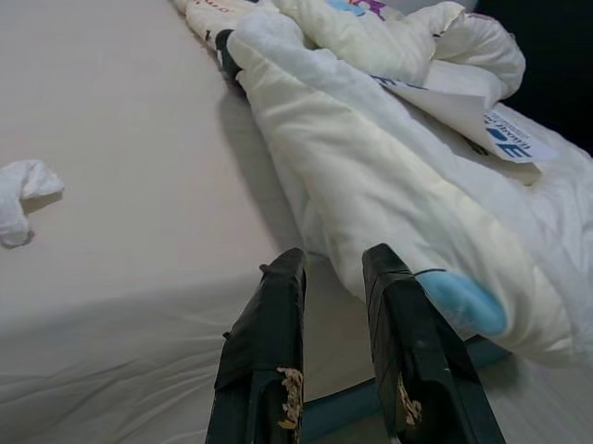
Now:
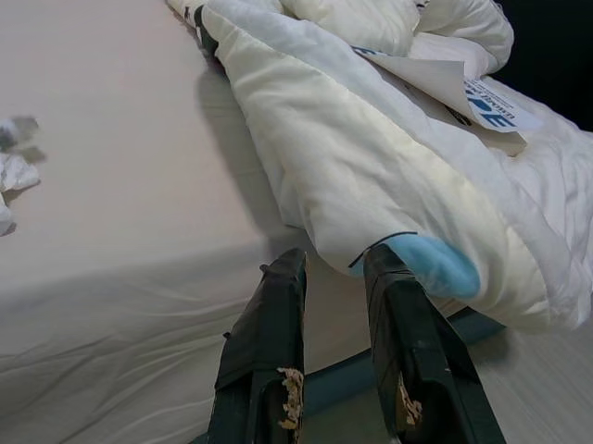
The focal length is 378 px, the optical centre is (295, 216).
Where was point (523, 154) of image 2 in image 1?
[537, 184]
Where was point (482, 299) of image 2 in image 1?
[507, 336]
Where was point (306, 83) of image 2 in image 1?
[337, 119]
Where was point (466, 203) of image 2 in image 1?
[494, 242]
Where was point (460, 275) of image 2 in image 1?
[487, 312]
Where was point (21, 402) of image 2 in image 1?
[46, 424]
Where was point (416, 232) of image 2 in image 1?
[444, 269]
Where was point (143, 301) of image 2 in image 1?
[169, 325]
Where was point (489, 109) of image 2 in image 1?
[505, 139]
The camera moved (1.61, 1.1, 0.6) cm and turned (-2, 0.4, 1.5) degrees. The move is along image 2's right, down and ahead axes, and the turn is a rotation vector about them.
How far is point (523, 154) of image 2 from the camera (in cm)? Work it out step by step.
Same point in image 1: (537, 184)
Lens distortion: small
With the camera's turn undone = (537, 184) rotated by (2, -0.4, -1.5) degrees = (533, 165)
Parallax in y = 165 - 154 = 11 px
Pixels from centre = 165 - 216 = -51 px
Depth = (focal length · move down - pixels from centre · move ahead) / parallax = (378 · 1.1 - (-51) · 0.6) / 11 = (415.8 - (-30.6)) / 11 = 446.4 / 11 = 40.6 cm
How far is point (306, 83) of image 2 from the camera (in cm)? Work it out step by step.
Same point in image 1: (337, 119)
Lens distortion: small
With the camera's turn undone = (337, 119) rotated by (2, -0.4, -1.5) degrees = (332, 104)
Parallax in x = 332 - 306 = 26 px
Pixels from centre = 332 - 295 = 37 px
Depth = (focal length · move right - pixels from centre · move ahead) / parallax = (378 · 1.61 - 37 · 0.6) / 26 = (608.58 - 22.2) / 26 = 586.38 / 26 = 22.6 cm
